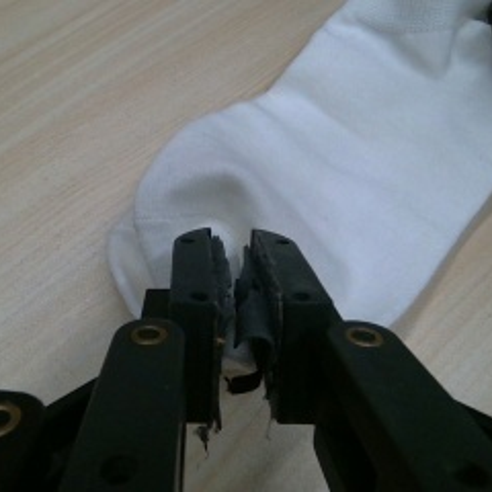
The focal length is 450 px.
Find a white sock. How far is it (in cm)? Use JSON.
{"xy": [357, 162], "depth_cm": 14.8}
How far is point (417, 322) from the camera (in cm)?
13.2
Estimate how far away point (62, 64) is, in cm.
16.9
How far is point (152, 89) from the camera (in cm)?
16.7
